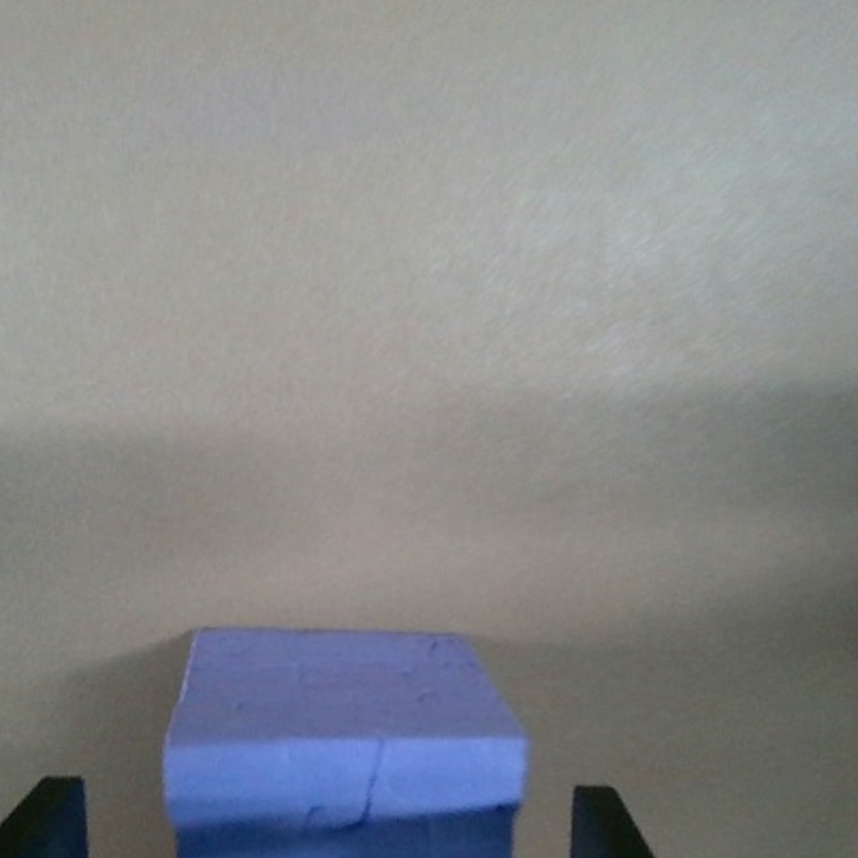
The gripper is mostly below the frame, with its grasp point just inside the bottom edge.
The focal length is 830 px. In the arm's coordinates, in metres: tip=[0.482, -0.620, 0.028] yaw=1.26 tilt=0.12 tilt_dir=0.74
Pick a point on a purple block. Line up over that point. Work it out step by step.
Purple block: pixel (344, 850)
Spot straight below the gripper: (330, 827)
Gap right in the picture ≈ 0.001 m
Gap up in the picture ≈ 0.011 m, ignoring height (the point only appears below the landing spot because of the viewpoint)
Picture right, in the arm's axes = (cos(yaw), sin(yaw)) = (cos(1.26), sin(1.26)) = (0.306, 0.952)
Picture up, in the arm's axes = (-sin(yaw), cos(yaw)) = (-0.952, 0.306)
Move = gap right × picture right + gap up × picture up = 0.001 × (0.306, 0.952) + 0.011 × (-0.952, 0.306) = (-0.010, 0.004) m
Goal = tip + move = (0.482, -0.620) + (-0.010, 0.004) = (0.472, -0.616) m
Length of the move = √((-0.010)² + 0.004²) = 0.011 m
Lined up to begin with (within 0.02 m)? 0.011 < 0.02, so yes
